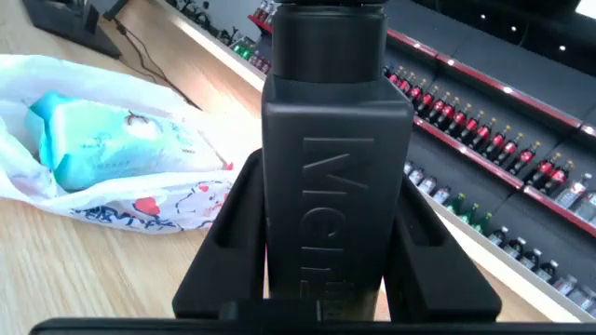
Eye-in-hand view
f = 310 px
Going straight from the bottle seen at <331, 177> to point <312, 267> covers 3.0 cm.
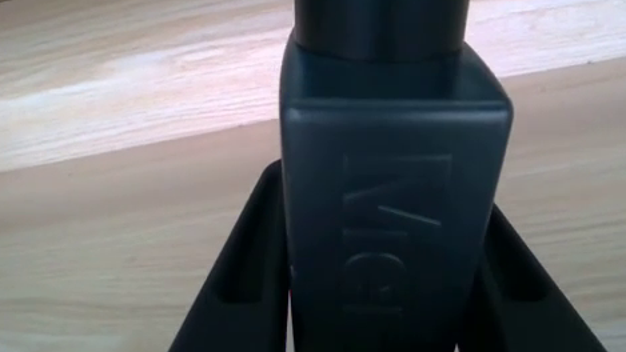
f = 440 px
Going straight from point <339, 72> to the black square-sided bottle seen at <389, 148> covers 1.5 cm.
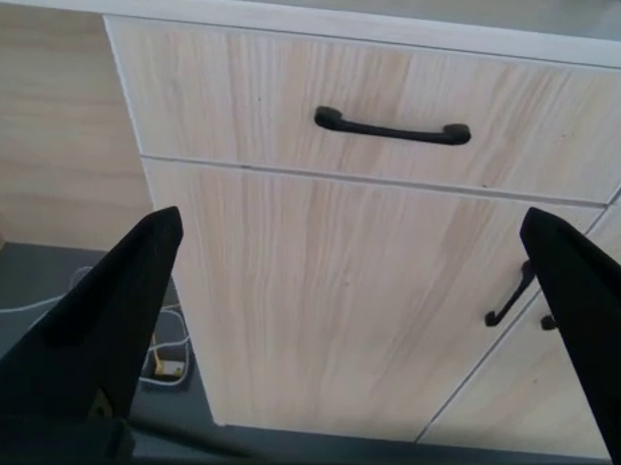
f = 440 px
Going straight from point <394, 142> to point <538, 354> covers 44.0 cm.
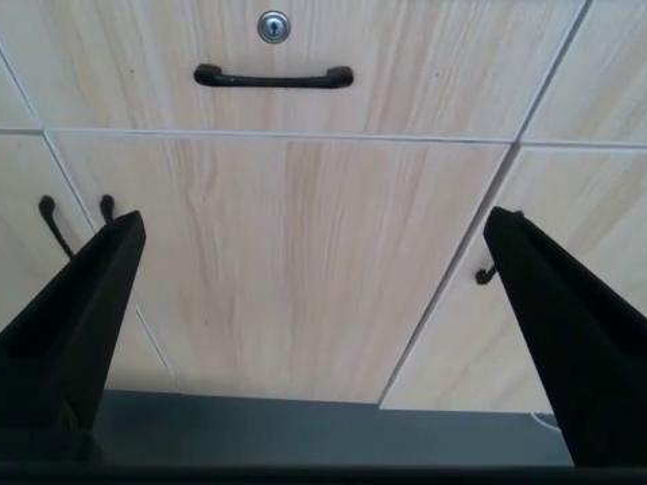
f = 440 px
Going straight from the cabinet fronts seen at <287, 310> to point <209, 422> covers 49.3 cm.
